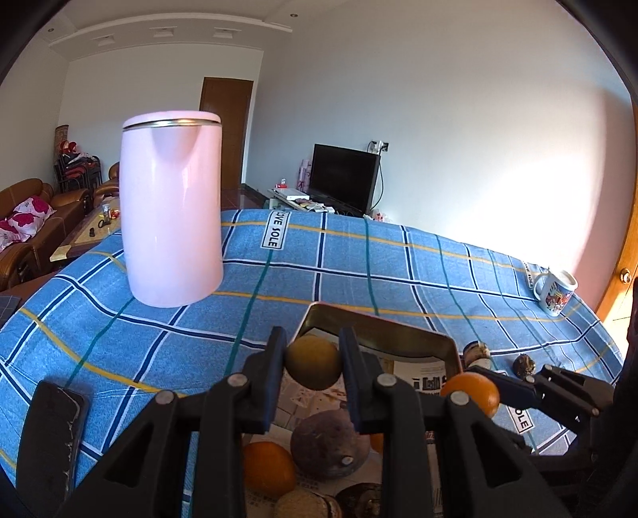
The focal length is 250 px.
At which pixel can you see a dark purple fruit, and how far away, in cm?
[329, 442], 11.3 cm

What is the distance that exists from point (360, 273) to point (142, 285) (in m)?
0.308

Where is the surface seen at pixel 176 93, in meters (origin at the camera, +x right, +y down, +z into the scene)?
(-2.145, -2.829, 2.613)

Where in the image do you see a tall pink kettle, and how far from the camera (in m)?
[172,207], 0.210 m

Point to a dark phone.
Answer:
(52, 442)

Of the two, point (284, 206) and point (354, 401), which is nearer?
point (354, 401)

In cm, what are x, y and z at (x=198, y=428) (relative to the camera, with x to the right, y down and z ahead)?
(-3.8, 5.2, 6.3)

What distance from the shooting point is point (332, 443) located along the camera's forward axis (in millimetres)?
112

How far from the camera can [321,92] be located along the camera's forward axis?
79.84 inches

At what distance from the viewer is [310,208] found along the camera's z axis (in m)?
1.875

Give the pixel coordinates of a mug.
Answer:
(556,291)

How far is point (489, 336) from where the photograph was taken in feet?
0.931

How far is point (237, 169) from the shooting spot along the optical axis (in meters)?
4.032

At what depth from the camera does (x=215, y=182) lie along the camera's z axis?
0.823 feet

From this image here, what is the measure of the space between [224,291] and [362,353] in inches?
9.49

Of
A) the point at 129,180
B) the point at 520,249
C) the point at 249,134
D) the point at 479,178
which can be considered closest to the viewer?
the point at 129,180

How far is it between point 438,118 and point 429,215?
2.141 feet

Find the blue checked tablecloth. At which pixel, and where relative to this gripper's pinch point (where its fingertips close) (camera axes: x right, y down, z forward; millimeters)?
(359, 263), offset (76, -49, 256)

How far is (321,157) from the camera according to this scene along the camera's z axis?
6.383ft

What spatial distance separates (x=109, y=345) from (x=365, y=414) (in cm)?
25.1

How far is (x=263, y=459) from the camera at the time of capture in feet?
0.348

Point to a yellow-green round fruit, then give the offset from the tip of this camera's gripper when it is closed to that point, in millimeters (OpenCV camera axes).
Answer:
(314, 365), offset (1, 5, -31)

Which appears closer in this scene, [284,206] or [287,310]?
[287,310]
